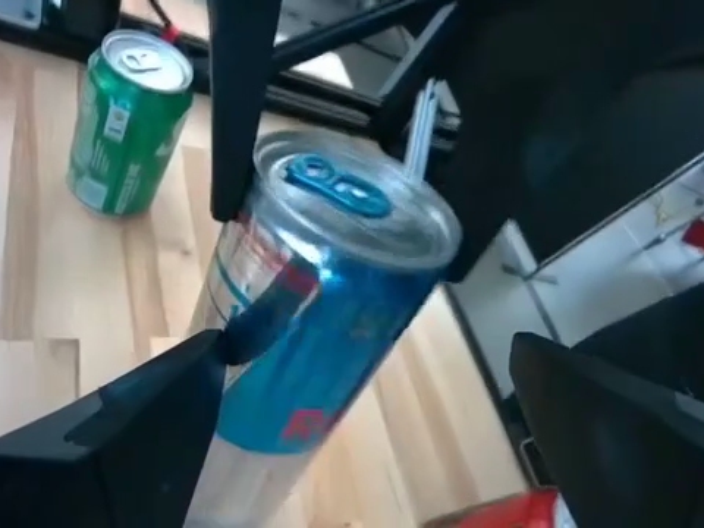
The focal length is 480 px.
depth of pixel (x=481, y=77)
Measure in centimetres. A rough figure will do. Somewhere near 13 centimetres.
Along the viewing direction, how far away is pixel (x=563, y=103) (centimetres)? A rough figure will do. Depth: 10 centimetres.
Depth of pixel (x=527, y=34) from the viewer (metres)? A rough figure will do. Around 0.12 metres.
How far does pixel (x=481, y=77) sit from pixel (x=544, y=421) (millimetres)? It's about 86 millimetres.
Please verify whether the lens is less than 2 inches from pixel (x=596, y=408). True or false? False.
